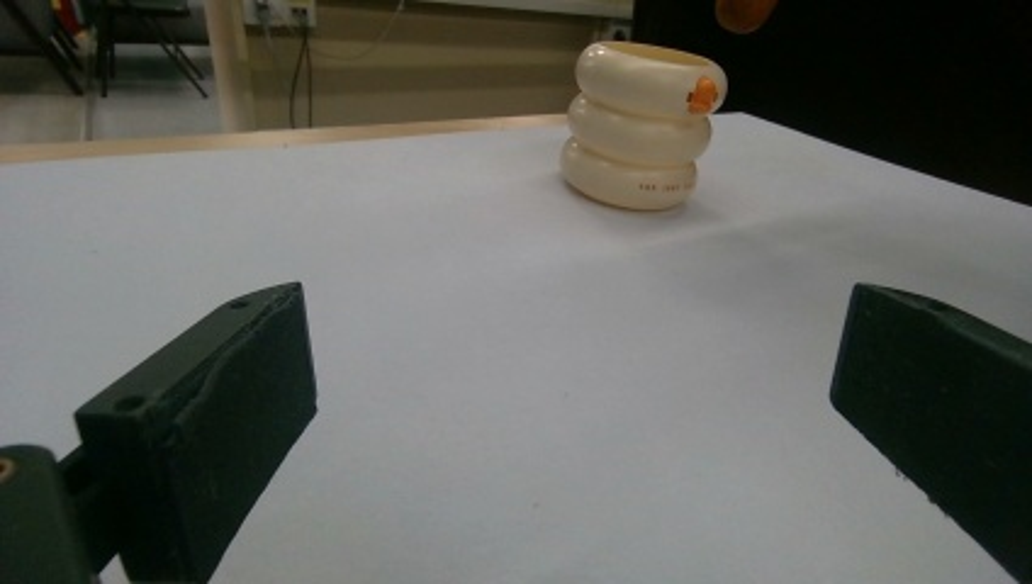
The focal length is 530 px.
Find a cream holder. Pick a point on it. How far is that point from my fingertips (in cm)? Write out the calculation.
Where the fingertips would meet: pixel (563, 322), depth ~ 11.2 cm
Cream holder: pixel (631, 139), depth ~ 34.5 cm
Ahead = object depth - fingertip depth = 34.5 - 11.2 = 23.3 cm
Right of the fingertips ~ 6.7 cm
Down from the fingertips ~ -10.6 cm
Total distance = sqrt(ahead**2 + right**2 + down**2) = sqrt(23.3**2 + 6.7**2 + (-10.6)**2) = 26.5 cm
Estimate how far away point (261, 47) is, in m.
1.360
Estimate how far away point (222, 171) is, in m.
0.346
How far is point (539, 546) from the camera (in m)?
0.154
